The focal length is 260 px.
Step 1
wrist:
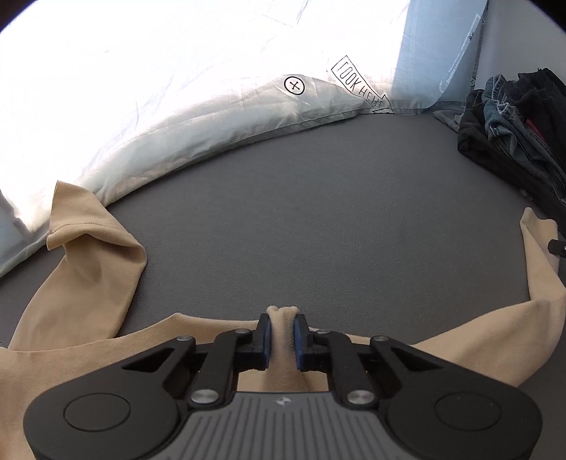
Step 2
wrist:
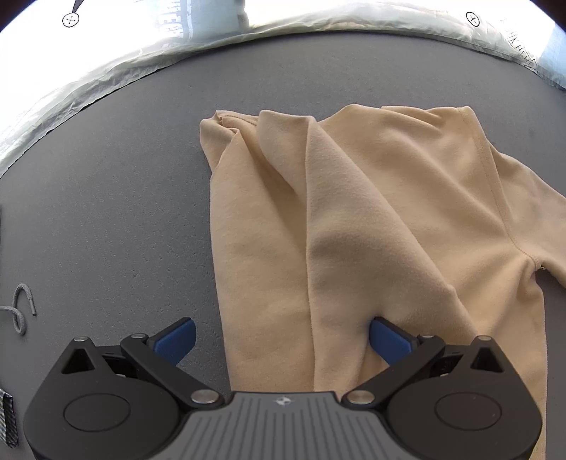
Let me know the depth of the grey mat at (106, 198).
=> 0.208 m.
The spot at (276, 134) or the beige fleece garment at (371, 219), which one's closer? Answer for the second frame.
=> The beige fleece garment at (371, 219).
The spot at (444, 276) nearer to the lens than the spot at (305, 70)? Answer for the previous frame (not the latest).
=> Yes.
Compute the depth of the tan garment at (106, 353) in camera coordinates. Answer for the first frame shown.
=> 0.131 m.
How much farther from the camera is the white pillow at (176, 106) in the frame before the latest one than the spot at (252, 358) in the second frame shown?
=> 0.095 m.
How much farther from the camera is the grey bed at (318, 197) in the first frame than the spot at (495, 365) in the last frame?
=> 0.175 m.
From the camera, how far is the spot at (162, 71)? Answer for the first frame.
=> 0.177 m.
